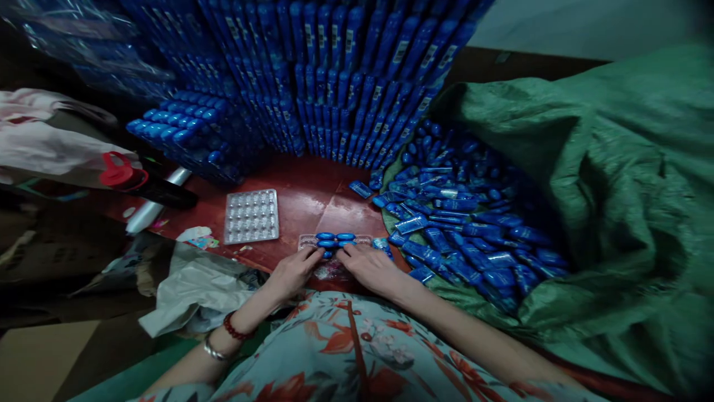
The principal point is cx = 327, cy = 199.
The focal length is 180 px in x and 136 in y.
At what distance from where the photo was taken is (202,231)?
431 mm

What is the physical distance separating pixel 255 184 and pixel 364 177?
30.8 centimetres

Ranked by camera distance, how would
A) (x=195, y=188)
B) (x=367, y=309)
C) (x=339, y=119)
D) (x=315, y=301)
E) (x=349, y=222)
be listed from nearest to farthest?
(x=367, y=309), (x=315, y=301), (x=339, y=119), (x=349, y=222), (x=195, y=188)

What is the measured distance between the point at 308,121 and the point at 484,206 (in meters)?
0.50

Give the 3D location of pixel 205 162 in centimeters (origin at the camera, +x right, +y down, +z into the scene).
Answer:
(-25.8, -10.4, 37.2)

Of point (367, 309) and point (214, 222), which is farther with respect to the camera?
point (214, 222)

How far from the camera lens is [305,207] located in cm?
45.8

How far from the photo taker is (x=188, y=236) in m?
0.43

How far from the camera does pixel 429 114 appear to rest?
437 mm

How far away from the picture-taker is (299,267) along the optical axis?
10.81 inches

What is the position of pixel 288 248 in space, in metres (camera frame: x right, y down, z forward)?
(-0.090, 0.153, 0.411)

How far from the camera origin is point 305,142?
0.49 m

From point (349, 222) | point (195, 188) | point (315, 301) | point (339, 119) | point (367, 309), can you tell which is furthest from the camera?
point (195, 188)

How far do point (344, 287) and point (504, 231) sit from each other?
36.9 centimetres

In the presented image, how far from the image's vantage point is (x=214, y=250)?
41.0 cm

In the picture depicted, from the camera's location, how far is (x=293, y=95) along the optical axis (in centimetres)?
34.6

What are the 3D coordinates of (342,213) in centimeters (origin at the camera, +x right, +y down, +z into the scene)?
(3.8, 4.6, 44.6)

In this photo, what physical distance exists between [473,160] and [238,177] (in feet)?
2.00

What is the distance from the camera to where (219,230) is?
0.43 metres

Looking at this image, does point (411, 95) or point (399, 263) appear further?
point (399, 263)

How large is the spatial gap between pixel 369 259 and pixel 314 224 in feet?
0.65

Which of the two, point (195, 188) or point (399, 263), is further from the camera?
point (195, 188)

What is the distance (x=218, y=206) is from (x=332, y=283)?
0.38m
